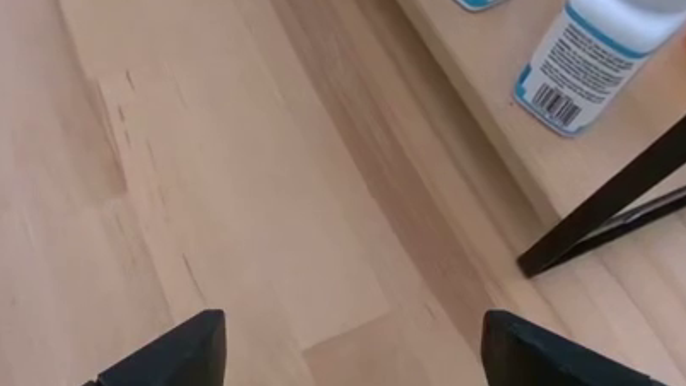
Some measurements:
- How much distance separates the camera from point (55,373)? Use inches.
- 8.7 in
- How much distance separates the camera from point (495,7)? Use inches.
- 11.4 in
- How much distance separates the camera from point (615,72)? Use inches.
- 8.7 in
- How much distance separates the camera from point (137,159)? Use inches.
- 10.8 in
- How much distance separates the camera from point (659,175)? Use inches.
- 7.1 in
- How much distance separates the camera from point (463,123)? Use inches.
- 12.2 in
